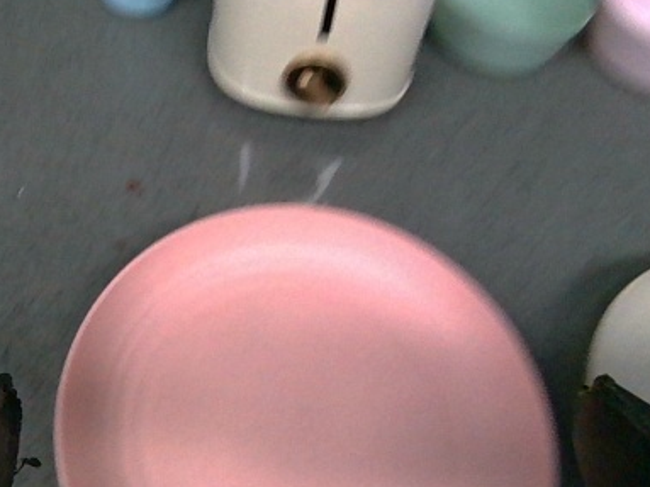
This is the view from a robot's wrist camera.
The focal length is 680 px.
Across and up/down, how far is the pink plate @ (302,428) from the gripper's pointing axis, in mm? Shift 25 mm to the right and 165 mm down.
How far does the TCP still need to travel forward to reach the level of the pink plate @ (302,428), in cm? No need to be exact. Around 17 cm forward.
